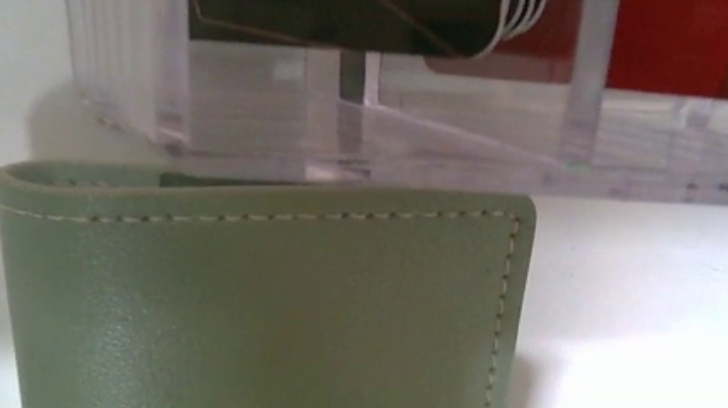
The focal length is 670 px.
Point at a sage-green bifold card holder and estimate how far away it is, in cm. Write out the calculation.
Position in the image: (240, 351)
Opposite edges: (22, 407), (513, 347)
Size in the image = √((513 - 22)² + (407 - 347)²) = 495 px
Real size ≈ 6.9 cm
Distance from the camera = focal length · real size / size in the image = 670 · 6.9 / 495 = 9.3 cm
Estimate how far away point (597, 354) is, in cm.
12.2
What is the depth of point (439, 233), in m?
0.083
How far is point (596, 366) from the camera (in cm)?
12.3
